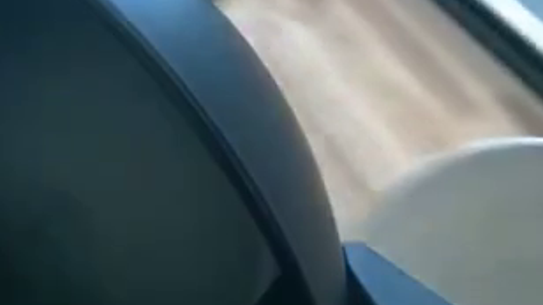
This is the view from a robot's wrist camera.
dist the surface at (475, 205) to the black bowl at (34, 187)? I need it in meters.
Straight line: 0.199 m.

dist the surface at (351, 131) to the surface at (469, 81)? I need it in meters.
Straight line: 0.099 m.

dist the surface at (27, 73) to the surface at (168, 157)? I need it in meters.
Straight line: 0.037 m.

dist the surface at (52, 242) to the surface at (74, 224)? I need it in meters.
Straight line: 0.009 m.

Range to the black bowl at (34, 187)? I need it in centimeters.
It's 13.8 cm away.

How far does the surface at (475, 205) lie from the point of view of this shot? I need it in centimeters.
About 26.6 cm.

